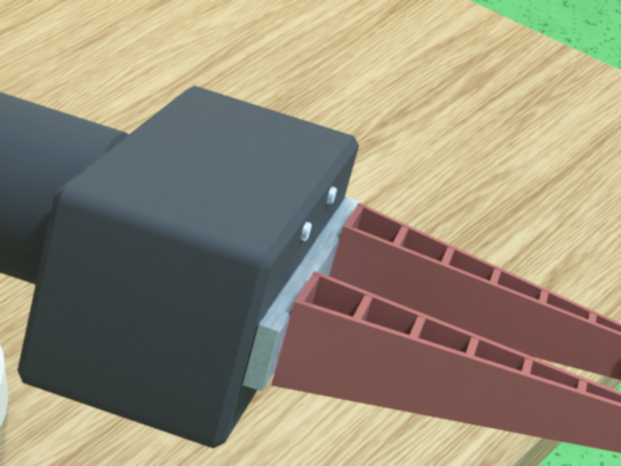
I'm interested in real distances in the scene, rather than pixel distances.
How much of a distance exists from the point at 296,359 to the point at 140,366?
4.1 cm

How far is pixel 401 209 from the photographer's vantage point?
42.75 inches

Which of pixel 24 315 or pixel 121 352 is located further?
pixel 24 315

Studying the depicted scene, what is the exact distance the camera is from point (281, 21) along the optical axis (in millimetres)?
1255

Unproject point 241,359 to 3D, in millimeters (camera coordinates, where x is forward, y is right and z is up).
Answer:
(406, -17, -32)

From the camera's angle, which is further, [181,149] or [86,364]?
[181,149]

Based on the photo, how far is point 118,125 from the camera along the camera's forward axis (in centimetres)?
114.6

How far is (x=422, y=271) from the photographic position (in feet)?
1.550

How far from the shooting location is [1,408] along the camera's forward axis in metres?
0.916

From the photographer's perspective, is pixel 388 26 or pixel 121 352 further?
pixel 388 26

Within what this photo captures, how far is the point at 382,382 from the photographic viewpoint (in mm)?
421

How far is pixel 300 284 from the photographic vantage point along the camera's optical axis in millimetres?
435

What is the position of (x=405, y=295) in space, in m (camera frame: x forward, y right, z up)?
(0.476, 0.028, -0.018)

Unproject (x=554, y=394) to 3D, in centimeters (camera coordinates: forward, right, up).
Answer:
(42.0, 6.3, -4.2)

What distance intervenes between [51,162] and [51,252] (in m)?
0.047

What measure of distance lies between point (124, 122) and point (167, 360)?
754 millimetres

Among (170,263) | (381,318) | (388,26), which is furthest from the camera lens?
(388,26)

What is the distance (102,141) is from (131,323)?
0.221ft

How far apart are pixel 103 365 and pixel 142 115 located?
75.5 centimetres

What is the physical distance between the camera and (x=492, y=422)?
0.424 metres

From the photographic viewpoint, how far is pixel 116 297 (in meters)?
0.407

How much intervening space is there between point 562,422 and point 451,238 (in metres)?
0.644

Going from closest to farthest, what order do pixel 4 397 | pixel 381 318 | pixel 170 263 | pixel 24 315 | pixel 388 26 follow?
1. pixel 170 263
2. pixel 381 318
3. pixel 4 397
4. pixel 24 315
5. pixel 388 26
